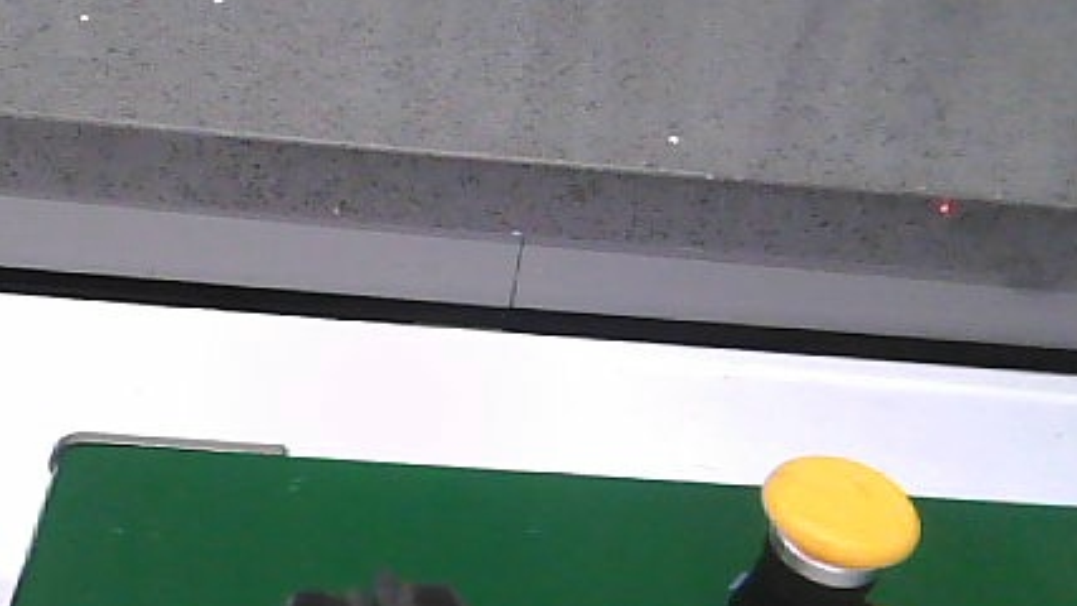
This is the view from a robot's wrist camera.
Compared to 3 inches, is the yellow button at (841, 511) wider? Write 1 for yes and 0 for no.
0
